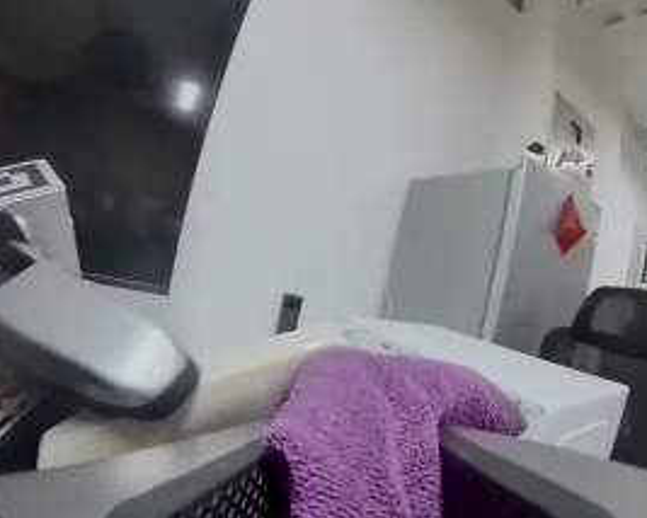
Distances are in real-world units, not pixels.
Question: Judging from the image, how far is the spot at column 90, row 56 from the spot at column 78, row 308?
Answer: 22.9 inches

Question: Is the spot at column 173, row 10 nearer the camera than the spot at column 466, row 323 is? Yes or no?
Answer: Yes

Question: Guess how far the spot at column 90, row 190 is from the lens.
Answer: 20.5 inches

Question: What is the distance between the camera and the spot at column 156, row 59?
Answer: 20.6 inches

